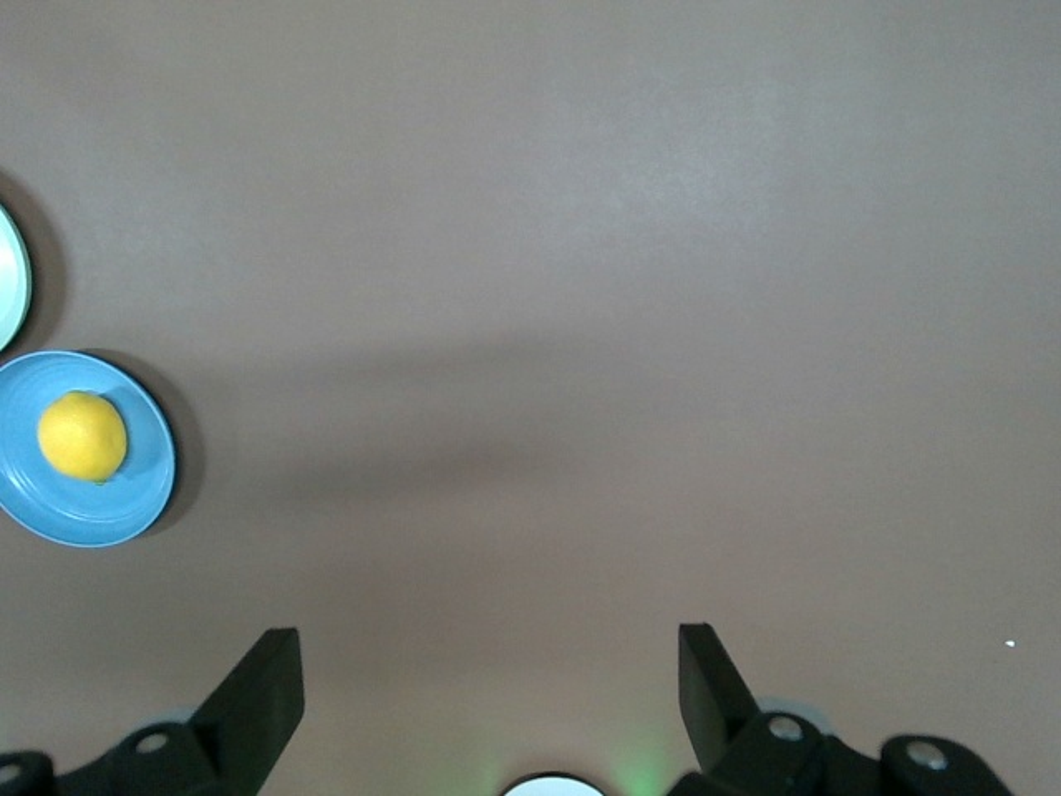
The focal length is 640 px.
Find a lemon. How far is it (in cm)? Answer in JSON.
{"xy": [83, 440], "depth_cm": 58.3}
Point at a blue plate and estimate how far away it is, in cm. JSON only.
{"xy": [75, 513], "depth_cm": 64.7}
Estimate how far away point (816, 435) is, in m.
0.599
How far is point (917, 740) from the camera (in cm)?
10.0
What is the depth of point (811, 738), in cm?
10.1
